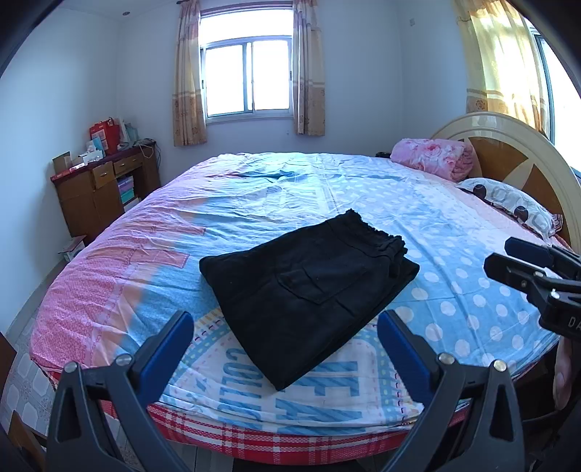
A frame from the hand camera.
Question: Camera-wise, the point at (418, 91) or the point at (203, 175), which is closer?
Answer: The point at (203, 175).

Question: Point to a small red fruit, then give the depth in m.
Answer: I can't tell, because I don't see any small red fruit.

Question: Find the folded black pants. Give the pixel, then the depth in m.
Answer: (308, 301), 0.266 m

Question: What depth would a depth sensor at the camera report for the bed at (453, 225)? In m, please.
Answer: Roughly 0.508 m.

